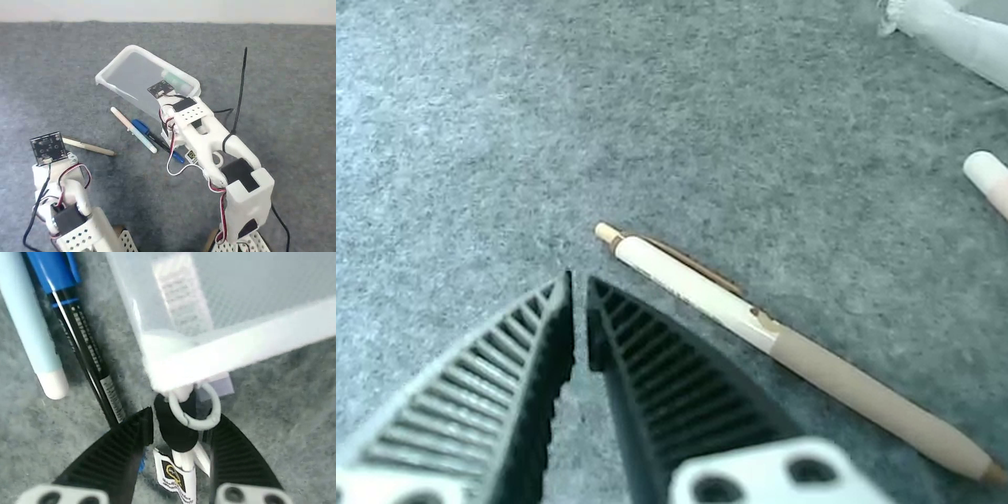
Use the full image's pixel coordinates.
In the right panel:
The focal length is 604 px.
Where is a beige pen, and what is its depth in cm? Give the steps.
Pixel: (783, 348)
Edges: (599, 223), (998, 479)
Size in pixels = sqrt((998 - 599)**2 + (479 - 223)**2) = 474 px
True size ~ 13.2 cm
Distance = focal length * true size / size in pixels = 604 * 13.2 / 474 = 16.8 cm
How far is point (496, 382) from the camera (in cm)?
9.6
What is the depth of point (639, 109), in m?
0.242
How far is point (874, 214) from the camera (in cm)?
19.9
